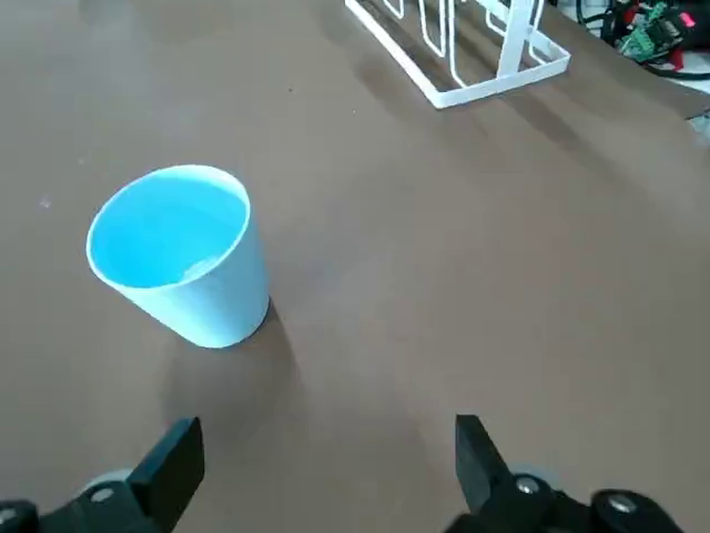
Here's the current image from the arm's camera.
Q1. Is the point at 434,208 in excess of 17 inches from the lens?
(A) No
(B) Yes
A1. (A) No

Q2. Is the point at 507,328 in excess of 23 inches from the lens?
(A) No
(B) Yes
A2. (A) No

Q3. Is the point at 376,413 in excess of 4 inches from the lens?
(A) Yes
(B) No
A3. (A) Yes

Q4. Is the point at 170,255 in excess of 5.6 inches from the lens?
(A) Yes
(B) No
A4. (A) Yes

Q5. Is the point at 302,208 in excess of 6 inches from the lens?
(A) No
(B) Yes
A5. (B) Yes

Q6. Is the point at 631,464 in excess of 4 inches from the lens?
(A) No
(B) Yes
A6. (B) Yes

